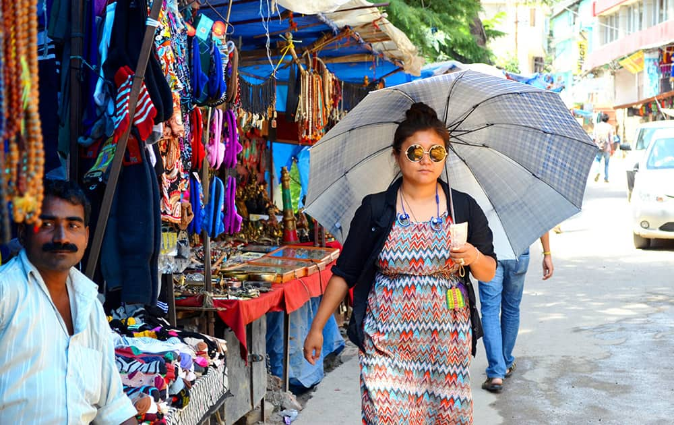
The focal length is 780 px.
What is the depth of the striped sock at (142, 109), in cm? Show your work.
Edge pixels: (121, 66), (119, 139)
Actual size ≈ 32.7 cm
Size in the image = sqrt((121 - 119)^2 + (139 - 66)^2) = 73 px
Depth = focal length * actual size / size in the image = 780 * 32.7 / 73 = 349.4 cm
